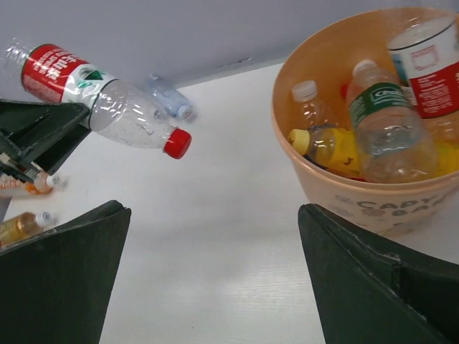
Of the two objects the tall red-label bottle near 434,68 and the green-label bottle near 381,122, the farther one from the fingertips is the tall red-label bottle.
The vertical direction in the picture that takes the tall red-label bottle near 434,68 to the yellow bottle near 335,147 is down.
The gripper backs away from the bin near 374,204 by moving to the left.
Horizontally in the image, the yellow bottle near 335,147 is, relative to the tall red-label bottle near 434,68, to the left.
